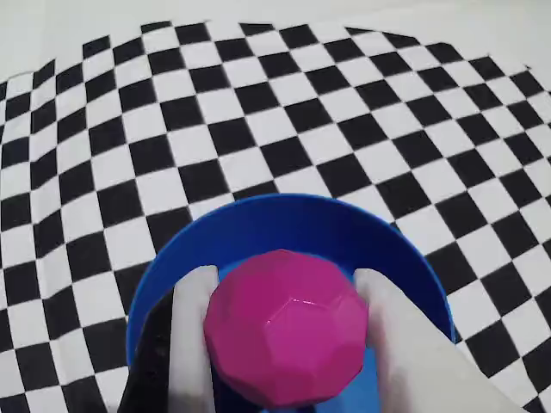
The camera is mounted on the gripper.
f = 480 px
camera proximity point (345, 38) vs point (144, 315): point (144, 315)
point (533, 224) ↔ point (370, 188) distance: 0.082 meters
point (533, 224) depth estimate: 0.202 meters
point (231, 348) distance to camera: 0.087 meters
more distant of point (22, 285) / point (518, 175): point (518, 175)
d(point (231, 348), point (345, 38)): 0.223 meters
